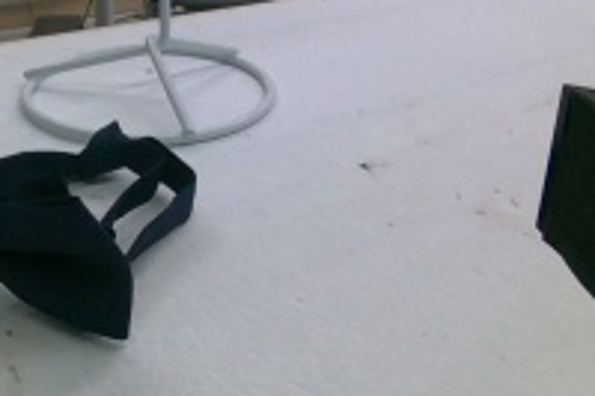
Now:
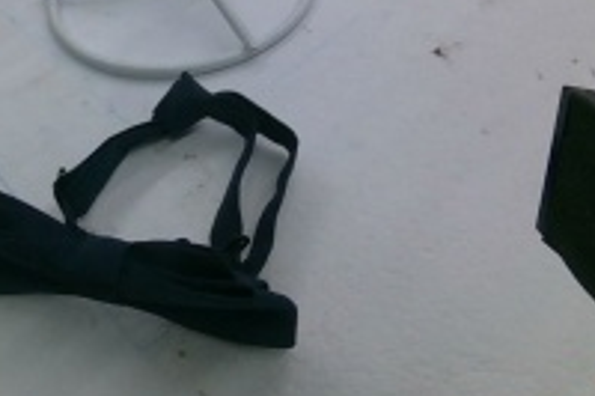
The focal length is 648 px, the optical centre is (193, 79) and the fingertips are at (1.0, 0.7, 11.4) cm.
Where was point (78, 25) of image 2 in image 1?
[45, 103]
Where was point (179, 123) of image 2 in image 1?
[95, 167]
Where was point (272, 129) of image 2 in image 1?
[172, 169]
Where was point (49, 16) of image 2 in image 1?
[22, 93]
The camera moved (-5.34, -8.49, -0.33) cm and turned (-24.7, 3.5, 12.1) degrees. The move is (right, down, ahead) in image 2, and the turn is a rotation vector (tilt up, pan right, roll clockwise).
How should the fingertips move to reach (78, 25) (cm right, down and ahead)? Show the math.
Match in image 1: (45, 103)
Lens distortion: small
With the camera's turn undone = (45, 103) rotated by (24.7, -3.5, -12.1) degrees = (-32, -151)
Shift in y = -151 − 25 = -176 px
Pixels from centre = -151 − 79 = -230 px
Depth = (focal length × move down − pixels from centre × move ahead) ÷ shift = (648 × (-8.49) − (-230) × (-0.33)) ÷ (-176) = (-5501.52 − 75.9) ÷ (-176) = -5577.42 ÷ (-176) = 31.7 cm
Right of the camera = (x − centre x) × depth ÷ focal length = (78 − 193) × 31.7 ÷ 648 = -5.6 cm
Down from the camera = (y − centre y) × depth ÷ focal length = (25 − 79) × 31.7 ÷ 648 = -2.6 cm
From the fingertips = (right, down, depth) − fingertips = (-5.6, -2.6, 31.7) − (1.0, 0.7, 11.4) = (-6.6, -3.3, 20.3) cm
Between the fingers? no
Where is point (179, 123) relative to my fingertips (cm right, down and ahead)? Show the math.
Match in image 1: (95, 167)
Lens distortion: small
With the camera's turn undone = (95, 167) rotated by (24.7, -3.5, -12.1) degrees = (41, -93)
Shift in y = -93 − 123 = -216 px
Pixels from centre = -93 − 79 = -172 px
Depth = (focal length × move down − pixels from centre × move ahead) ÷ shift = (648 × (-8.49) − (-172) × (-0.33)) ÷ (-216) = (-5501.52 − 56.76) ÷ (-216) = -5558.28 ÷ (-216) = 25.7 cm
Right of the camera = (x − centre x) × depth ÷ focal length = (179 − 193) × 25.7 ÷ 648 = -0.6 cm
Down from the camera = (y − centre y) × depth ÷ focal length = (123 − 79) × 25.7 ÷ 648 = 1.7 cm
From the fingertips = (right, down, depth) − fingertips = (-0.6, 1.7, 25.7) − (1.0, 0.7, 11.4) = (-1.6, 1.0, 14.3) cm
Between the fingers? no
